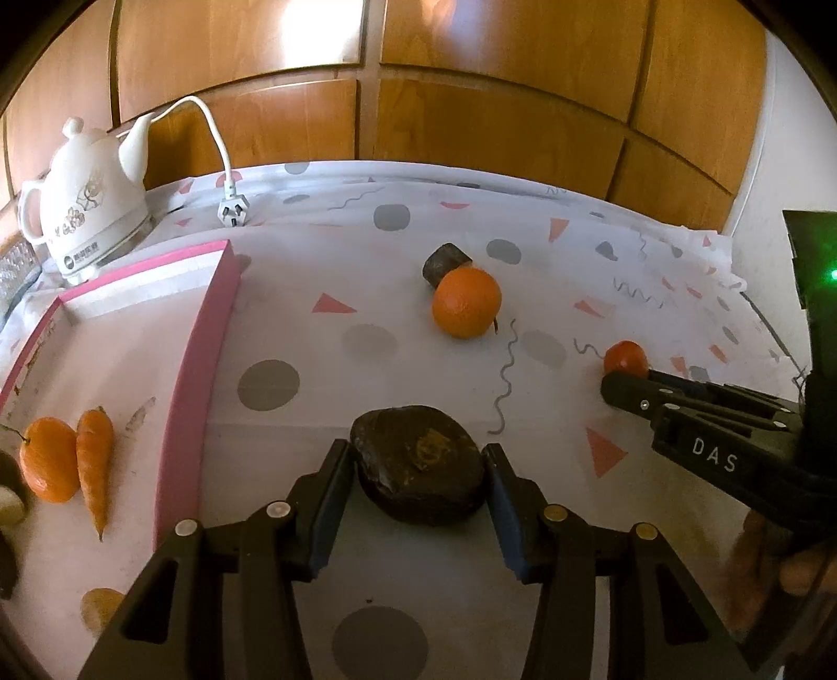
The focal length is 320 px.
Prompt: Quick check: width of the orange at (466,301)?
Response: roughly 34 mm

